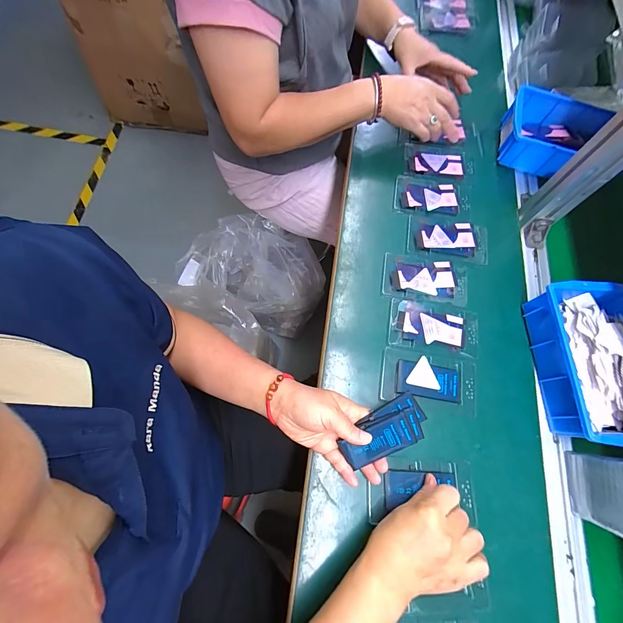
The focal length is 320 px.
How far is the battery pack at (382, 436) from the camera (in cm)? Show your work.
Edge pixels: (344, 457), (420, 422)
Actual size ~ 9.8 cm
Size in pixels = sqrt((420 - 344)**2 + (457 - 422)**2) = 84 px
Depth = focal length * actual size / size in pixels = 320 * 9.8 / 84 = 37.3 cm
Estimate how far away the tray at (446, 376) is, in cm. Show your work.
Edge pixels: (380, 374), (475, 389)
Actual size ~ 13.0 cm
Size in pixels = sqrt((475 - 380)**2 + (389 - 374)**2) = 96 px
Depth = focal length * actual size / size in pixels = 320 * 13.0 / 96 = 43.3 cm
